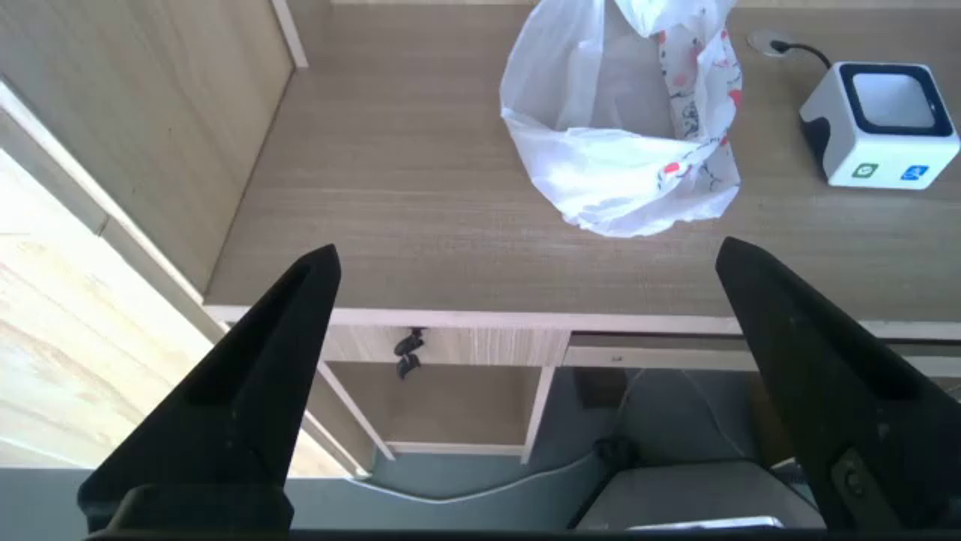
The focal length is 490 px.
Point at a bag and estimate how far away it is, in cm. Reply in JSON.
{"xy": [622, 81], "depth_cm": 56.8}
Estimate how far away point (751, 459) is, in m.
1.048
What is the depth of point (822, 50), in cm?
62.8
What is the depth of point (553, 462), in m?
1.043
